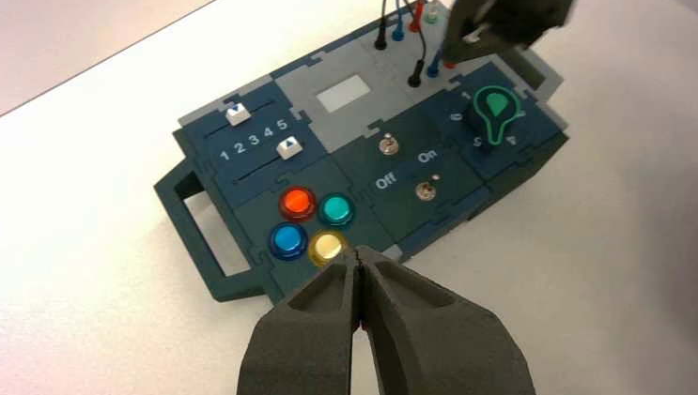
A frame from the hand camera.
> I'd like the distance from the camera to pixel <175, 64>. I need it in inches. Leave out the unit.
19.4
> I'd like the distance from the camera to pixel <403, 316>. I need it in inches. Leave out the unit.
3.4
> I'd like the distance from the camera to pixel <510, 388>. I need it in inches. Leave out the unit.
2.8
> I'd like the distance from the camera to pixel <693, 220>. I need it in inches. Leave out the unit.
17.6
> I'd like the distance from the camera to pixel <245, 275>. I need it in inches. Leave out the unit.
12.6
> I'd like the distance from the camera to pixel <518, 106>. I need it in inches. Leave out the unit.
14.6
